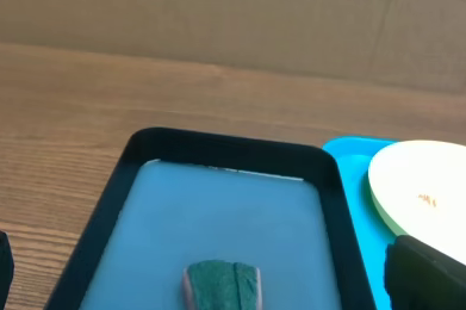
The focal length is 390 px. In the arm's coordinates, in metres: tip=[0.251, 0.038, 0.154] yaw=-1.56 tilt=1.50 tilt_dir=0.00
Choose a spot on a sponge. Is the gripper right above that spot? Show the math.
Sponge: pixel (223, 293)
Spot straight below the gripper: below the image
Offset right in the image ≈ 0.025 m
Offset up in the image ≈ 0.084 m
Image right, in the arm's axes = (cos(yaw), sin(yaw)) = (cos(-1.56), sin(-1.56)) = (0.011, -1.000)
Image up, in the arm's axes = (-sin(yaw), cos(yaw)) = (1.000, 0.011)
Move = offset right × image right + offset up × image up = 0.025 × (0.011, -1.000) + 0.084 × (1.000, 0.011) = (0.084, -0.024) m
Target = tip + move = (0.251, 0.038) + (0.084, -0.024) = (0.335, 0.014) m
Length of the move = √(0.084² + (-0.024)²) = 0.087 m
Lined up (within 0.02 m)? 0.087 ≥ 0.02, so no
